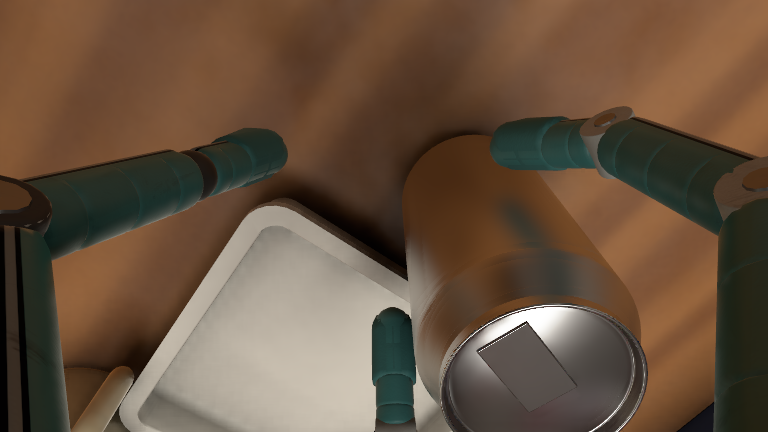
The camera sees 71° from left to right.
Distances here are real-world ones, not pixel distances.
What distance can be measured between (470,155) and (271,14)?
9.8 centimetres

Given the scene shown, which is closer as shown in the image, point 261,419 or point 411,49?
point 411,49

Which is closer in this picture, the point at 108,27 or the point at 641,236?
the point at 108,27

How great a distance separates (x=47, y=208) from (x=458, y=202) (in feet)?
0.369

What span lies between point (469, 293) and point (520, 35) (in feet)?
0.438

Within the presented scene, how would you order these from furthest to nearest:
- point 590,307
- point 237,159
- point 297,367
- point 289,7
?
point 297,367 > point 289,7 > point 237,159 > point 590,307

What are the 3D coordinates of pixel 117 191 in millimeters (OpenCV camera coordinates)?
(-50, -5, 101)

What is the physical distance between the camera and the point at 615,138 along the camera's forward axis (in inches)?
4.75

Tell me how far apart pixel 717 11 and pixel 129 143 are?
252 mm

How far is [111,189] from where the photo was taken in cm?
10.0

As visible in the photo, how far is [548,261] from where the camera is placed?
0.129 meters

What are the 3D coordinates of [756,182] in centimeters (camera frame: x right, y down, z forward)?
(5.7, -0.5, 8.2)

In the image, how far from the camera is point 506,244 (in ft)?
0.444

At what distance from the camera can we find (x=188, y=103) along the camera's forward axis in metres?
0.230

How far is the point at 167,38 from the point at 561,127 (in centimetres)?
16.3

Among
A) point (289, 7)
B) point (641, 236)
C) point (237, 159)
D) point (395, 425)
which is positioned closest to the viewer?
point (237, 159)

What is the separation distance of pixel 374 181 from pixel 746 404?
7.74 inches

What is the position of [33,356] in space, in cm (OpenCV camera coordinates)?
(-4.1, 1.6, 6.3)

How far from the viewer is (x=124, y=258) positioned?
26.1 centimetres

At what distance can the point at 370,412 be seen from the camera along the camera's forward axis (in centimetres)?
29.7

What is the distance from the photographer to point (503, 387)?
13.2cm

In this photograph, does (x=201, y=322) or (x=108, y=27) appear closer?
(x=108, y=27)

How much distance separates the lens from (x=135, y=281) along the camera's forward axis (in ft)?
0.876
